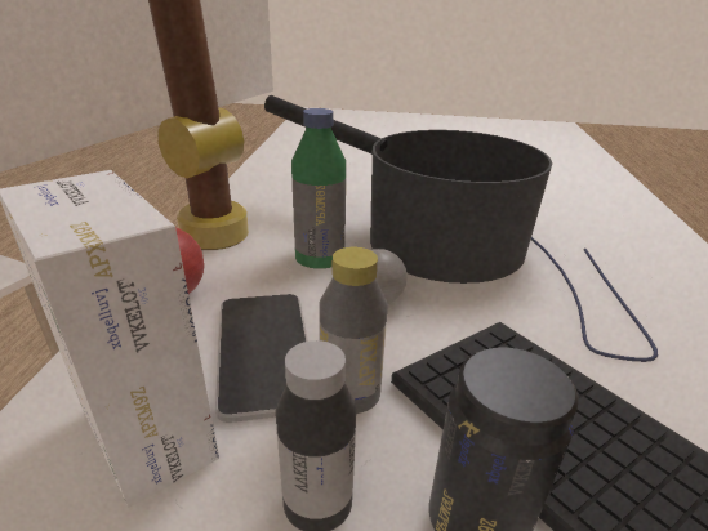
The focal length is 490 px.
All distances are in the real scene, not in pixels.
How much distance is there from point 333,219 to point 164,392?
29.8 centimetres

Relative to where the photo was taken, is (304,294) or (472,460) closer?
(472,460)

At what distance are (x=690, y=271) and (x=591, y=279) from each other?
13.1 cm

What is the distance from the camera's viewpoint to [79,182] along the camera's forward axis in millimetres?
282

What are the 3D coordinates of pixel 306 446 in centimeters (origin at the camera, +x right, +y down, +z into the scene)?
(-2.4, 9.2, 23.9)

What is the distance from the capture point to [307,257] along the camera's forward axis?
1.802ft

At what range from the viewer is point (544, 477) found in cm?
22.4

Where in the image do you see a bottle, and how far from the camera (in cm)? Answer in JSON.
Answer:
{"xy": [316, 437], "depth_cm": 23.7}

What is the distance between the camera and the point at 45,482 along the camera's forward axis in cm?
30.1

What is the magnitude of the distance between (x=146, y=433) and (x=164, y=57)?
15.30 inches

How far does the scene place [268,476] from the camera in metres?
0.310

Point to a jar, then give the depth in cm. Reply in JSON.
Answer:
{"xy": [499, 453], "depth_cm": 21.6}

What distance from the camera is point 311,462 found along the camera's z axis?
0.801 feet

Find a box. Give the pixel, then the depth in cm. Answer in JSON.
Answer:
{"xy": [119, 322], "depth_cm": 23.7}

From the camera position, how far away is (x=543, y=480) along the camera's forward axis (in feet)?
0.737

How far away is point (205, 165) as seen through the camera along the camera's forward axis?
53.8 centimetres

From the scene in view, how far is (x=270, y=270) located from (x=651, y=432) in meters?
0.389

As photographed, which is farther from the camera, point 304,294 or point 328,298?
point 304,294

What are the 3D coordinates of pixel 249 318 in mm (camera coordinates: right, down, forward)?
(-98, 51, 450)
